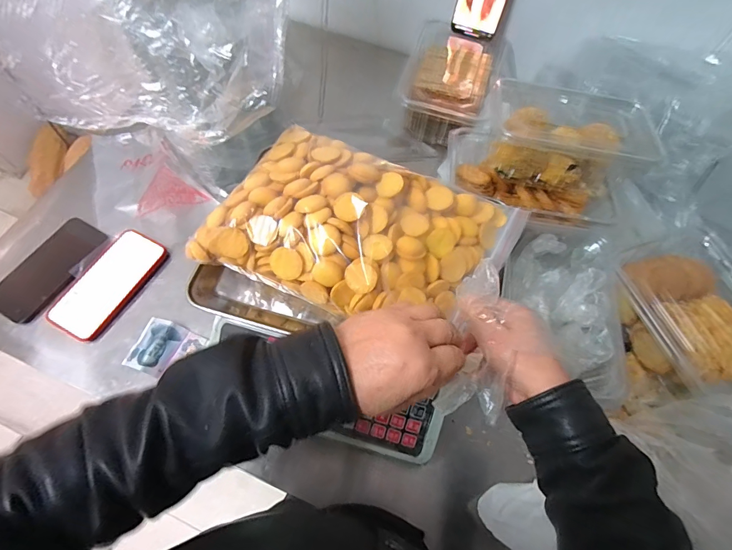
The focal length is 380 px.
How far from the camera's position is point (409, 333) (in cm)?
24.0

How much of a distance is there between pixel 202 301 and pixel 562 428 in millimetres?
351

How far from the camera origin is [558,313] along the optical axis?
477 millimetres

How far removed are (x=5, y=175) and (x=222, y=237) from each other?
175.9 centimetres

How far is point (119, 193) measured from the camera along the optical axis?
610 millimetres

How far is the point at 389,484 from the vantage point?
0.62 m

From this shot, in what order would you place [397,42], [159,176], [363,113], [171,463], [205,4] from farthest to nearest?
[397,42] → [363,113] → [159,176] → [205,4] → [171,463]

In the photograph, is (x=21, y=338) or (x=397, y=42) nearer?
(x=21, y=338)

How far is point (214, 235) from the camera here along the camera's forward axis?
36.4 centimetres

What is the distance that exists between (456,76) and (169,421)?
73.5 cm

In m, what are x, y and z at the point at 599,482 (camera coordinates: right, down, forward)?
(0.156, 0.138, 0.254)

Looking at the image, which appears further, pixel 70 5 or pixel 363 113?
pixel 363 113

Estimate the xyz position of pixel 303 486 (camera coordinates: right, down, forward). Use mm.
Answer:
(-114, 386, 698)

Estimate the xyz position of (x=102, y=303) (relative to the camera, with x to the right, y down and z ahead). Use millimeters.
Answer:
(-362, 39, 523)

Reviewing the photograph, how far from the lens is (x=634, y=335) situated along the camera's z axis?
0.49 m

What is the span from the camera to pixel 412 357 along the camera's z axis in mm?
232

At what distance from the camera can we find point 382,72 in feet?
2.57

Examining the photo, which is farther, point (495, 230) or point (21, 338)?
point (21, 338)

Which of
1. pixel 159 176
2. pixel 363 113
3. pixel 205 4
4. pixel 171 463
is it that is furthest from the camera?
pixel 363 113

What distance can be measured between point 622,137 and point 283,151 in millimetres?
436

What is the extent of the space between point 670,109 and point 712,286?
241 mm

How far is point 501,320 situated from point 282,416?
0.20 metres

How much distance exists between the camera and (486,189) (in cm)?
59.1
